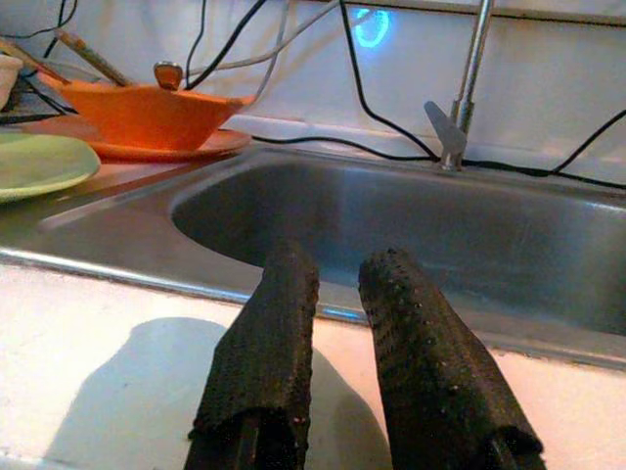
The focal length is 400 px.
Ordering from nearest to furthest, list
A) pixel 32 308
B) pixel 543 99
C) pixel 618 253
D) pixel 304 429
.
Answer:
pixel 304 429
pixel 32 308
pixel 618 253
pixel 543 99

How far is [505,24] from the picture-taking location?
0.492 m

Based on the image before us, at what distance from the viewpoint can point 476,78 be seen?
1.716ft

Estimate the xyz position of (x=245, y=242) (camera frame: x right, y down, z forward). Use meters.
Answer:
(-0.070, 0.011, 0.406)

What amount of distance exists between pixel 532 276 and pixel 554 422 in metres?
0.436

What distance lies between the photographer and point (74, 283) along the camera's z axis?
13.3 cm

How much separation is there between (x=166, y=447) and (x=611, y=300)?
49.9cm

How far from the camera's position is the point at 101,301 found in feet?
0.410

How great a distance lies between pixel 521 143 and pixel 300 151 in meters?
0.309

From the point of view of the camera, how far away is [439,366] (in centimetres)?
6.4

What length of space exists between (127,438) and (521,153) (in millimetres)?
587

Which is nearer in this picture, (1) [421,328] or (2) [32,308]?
(1) [421,328]

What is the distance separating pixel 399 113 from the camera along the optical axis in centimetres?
54.5

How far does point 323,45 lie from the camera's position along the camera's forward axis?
52.9cm

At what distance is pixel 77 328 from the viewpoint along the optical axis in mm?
111

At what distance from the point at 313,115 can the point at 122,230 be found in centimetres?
42.2

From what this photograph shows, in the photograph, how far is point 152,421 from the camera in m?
0.084

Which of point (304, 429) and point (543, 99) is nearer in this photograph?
point (304, 429)

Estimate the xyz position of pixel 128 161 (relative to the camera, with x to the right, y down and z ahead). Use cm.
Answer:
(-16.2, -6.2, 34.3)

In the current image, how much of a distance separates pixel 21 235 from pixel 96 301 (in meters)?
0.066

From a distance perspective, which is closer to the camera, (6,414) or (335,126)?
(6,414)

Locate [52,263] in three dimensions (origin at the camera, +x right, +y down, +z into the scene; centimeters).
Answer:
(-9.6, 1.2, 14.3)

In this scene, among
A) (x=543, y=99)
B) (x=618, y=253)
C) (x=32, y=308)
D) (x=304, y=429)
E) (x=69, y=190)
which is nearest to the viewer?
(x=304, y=429)
